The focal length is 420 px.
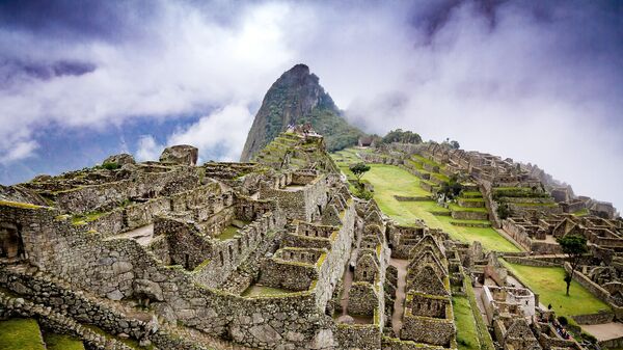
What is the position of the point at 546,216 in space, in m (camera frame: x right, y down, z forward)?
(42.26, 7.46, 75.62)

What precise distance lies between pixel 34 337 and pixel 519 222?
72.0 metres

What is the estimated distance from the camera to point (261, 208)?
889 inches

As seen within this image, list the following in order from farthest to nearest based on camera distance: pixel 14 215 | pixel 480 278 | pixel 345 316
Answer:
pixel 480 278
pixel 345 316
pixel 14 215

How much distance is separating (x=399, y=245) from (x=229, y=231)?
17.6 meters

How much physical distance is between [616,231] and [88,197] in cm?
7776

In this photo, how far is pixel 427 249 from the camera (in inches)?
1198

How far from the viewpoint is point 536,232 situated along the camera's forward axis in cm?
6378

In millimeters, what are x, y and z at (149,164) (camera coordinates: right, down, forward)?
(-11693, -747, 30281)

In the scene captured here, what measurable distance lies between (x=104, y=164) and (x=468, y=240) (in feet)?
161

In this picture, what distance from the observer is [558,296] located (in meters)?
46.2

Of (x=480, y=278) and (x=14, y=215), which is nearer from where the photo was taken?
(x=14, y=215)

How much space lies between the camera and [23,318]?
11.5 metres

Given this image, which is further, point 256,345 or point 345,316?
point 345,316

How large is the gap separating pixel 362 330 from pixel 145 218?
34.0 feet

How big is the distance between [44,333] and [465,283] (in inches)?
1185

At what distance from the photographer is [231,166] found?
36.9 meters

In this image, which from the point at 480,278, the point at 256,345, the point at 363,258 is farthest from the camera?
the point at 480,278

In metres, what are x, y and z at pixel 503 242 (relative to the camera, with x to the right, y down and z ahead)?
(29.14, 10.26, 64.00)

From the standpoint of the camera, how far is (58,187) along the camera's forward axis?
65.1ft

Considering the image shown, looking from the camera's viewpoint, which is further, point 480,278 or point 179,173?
point 480,278

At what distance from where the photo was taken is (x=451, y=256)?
37.1 meters

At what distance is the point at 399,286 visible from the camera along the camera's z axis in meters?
28.1
